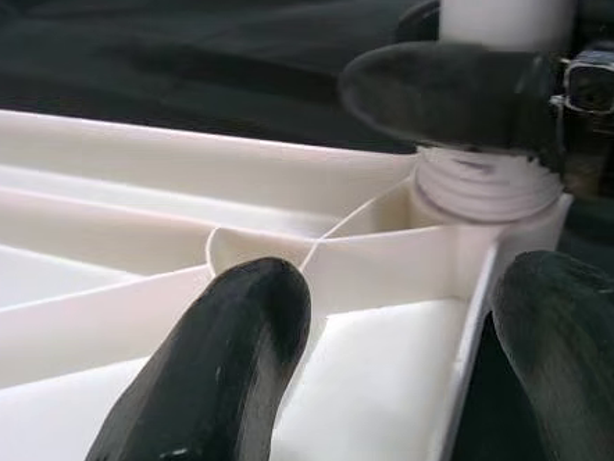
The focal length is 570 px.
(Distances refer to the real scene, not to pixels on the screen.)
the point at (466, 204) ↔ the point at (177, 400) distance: 11.8 cm.
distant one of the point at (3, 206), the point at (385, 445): The point at (3, 206).
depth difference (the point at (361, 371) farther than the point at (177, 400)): 9.8 cm.
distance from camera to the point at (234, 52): 35.1 cm.
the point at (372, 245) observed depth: 17.1 cm.
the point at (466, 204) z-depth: 16.1 cm.
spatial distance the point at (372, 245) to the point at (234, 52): 22.2 cm.
